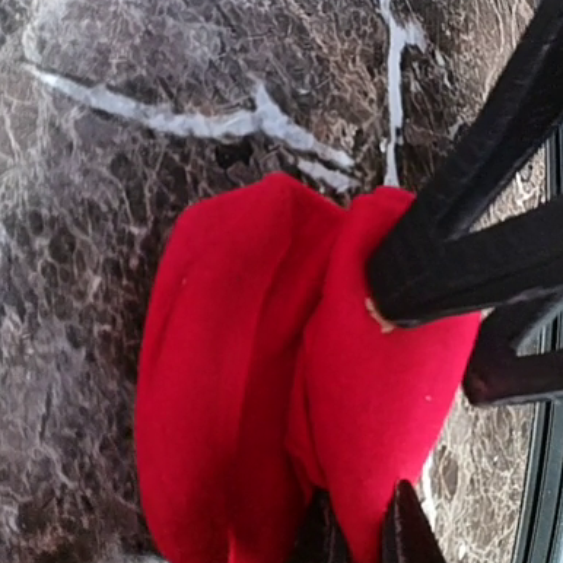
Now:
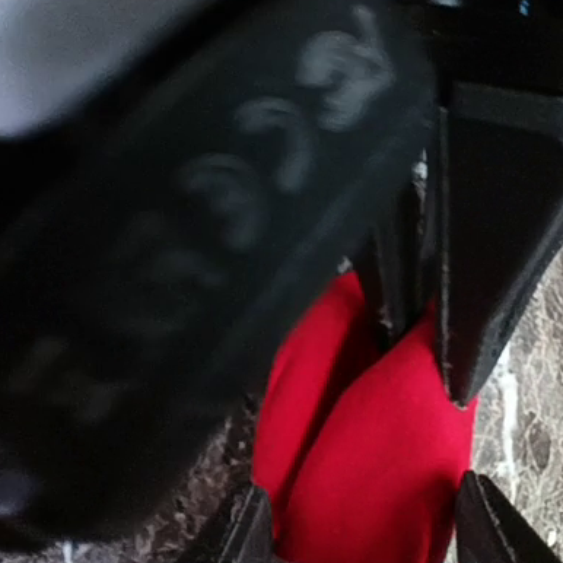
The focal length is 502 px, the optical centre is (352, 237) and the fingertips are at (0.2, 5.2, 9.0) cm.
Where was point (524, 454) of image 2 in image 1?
[439, 487]
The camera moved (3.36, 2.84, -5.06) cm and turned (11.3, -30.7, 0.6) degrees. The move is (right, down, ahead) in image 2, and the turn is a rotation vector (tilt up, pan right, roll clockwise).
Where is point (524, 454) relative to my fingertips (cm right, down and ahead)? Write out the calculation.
Match in image 1: (439, 487)
Lens distortion: large, but it mostly cancels out here
Without the rotation = (439, 487) rotated by (-11.3, 30.7, -0.6) degrees = (837, 741)
Shift in x = 837 - 524 = 313 px
Pixels from centre = 837 - 352 = 485 px
Depth = (focal length * move right - pixels from centre * move ahead) / shift = (502 * 3.36 - 485 * (-5.06)) / 313 = (1686.72 - (-2454.1)) / 313 = 4140.82 / 313 = 13.2 cm
Right of the camera ≈ 5.0 cm
Down from the camera ≈ 6.4 cm
From the fingertips = (right, down, depth) - fingertips = (5.0, 6.4, 13.2) - (0.2, 5.2, 9.0) = (4.8, 1.2, 4.2) cm
Between the fingers? no
